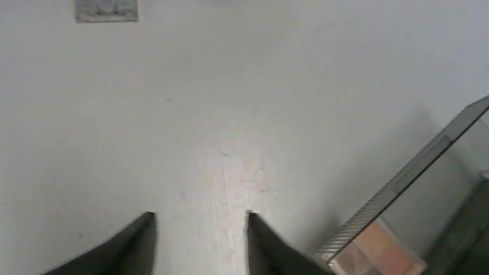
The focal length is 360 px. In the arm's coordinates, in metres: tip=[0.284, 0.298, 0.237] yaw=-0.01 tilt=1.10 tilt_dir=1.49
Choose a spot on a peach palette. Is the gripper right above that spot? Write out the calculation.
Peach palette: at (378, 254)
Going straight down, the gripper lands at: (178, 242)
Offset right in the image: about 0.173 m
Offset up in the image: about -0.011 m
Image right, in the arm's axes = (cos(yaw), sin(yaw)) = (cos(-0.01), sin(-0.01)) = (1.000, -0.010)
Image up, in the arm's axes = (-sin(yaw), cos(yaw)) = (0.010, 1.000)
Move = offset right * image right + offset up * image up = 0.173 * (1.000, -0.010) + (-0.011) * (0.010, 1.000) = (0.173, -0.013) m
Goal = tip + move = (0.284, 0.298) + (0.173, -0.013) = (0.457, 0.285) m
Length of the move = sqrt(0.173^2 + (-0.013)^2) = 0.173 m
Lined up (within 0.02 m)? 0.173 >= 0.02, so no
